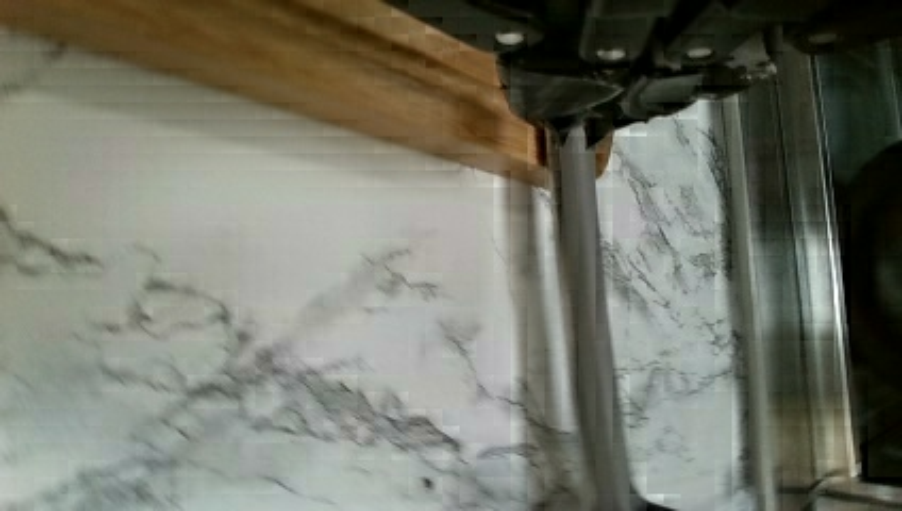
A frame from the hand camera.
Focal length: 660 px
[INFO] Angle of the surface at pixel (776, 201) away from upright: 4°
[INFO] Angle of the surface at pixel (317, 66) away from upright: 88°
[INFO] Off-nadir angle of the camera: 42°
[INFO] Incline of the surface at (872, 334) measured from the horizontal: 81°
